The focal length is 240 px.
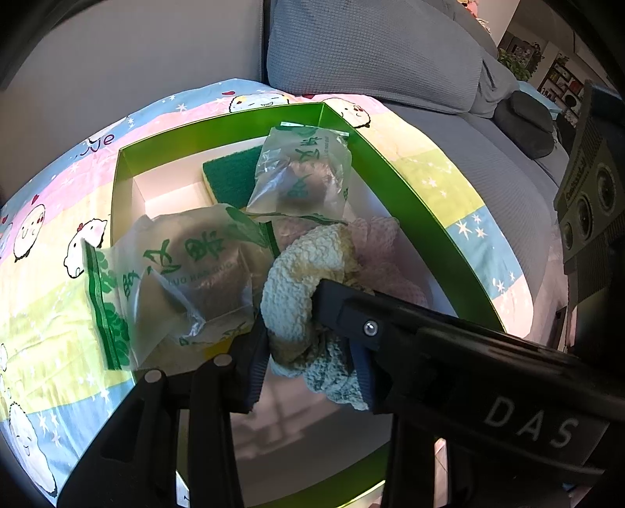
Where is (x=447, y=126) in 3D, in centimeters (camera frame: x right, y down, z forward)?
(35.1, -33.9, 48.8)

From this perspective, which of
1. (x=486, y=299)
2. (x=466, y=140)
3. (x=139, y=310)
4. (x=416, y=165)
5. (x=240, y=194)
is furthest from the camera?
(x=466, y=140)

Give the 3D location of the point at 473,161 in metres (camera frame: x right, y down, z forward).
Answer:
(0.359, -0.209, 0.416)

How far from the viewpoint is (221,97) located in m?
0.340

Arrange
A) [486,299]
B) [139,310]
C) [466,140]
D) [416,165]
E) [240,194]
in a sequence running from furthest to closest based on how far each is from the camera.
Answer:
[466,140] > [416,165] > [240,194] > [486,299] > [139,310]

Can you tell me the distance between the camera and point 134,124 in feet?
0.907

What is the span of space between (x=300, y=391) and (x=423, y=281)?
0.410 ft

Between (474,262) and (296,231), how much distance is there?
0.252 m

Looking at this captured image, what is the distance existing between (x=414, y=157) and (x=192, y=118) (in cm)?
35.3

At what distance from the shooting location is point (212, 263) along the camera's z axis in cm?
9.2

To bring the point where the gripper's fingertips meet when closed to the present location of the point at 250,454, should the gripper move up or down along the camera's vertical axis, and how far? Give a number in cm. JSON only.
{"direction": "down", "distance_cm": 10.3}

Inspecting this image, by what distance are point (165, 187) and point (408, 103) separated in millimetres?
554

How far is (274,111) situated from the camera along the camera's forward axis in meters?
0.194

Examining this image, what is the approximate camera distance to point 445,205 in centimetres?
29.2

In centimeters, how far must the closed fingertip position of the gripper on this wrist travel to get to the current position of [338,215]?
6.9

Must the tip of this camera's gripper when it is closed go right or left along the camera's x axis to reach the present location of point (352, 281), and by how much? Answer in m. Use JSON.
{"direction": "right", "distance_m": 0.020}

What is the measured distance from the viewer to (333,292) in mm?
93

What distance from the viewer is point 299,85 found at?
371 millimetres

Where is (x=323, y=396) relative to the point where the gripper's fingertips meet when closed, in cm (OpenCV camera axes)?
(0.7, 6.5, 1.7)

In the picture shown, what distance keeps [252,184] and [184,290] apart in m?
0.130

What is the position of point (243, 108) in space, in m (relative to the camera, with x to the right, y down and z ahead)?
(-0.112, -0.236, 0.320)

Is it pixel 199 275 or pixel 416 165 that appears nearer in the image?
pixel 199 275

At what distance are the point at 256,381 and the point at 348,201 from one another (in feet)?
0.632

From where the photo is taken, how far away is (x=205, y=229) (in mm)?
97

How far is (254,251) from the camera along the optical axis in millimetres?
107

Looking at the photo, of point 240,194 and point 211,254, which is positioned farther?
point 240,194

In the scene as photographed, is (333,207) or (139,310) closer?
(139,310)
